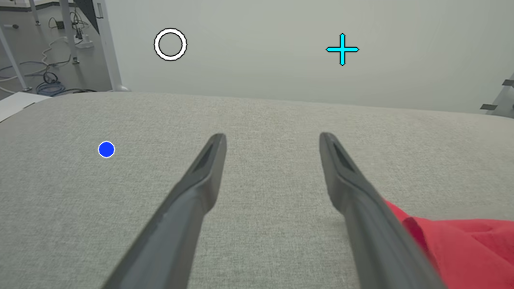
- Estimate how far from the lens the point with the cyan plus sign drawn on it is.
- 23.7 in
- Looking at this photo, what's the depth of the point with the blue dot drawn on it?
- 11.0 in
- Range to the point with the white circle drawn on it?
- 22.9 in
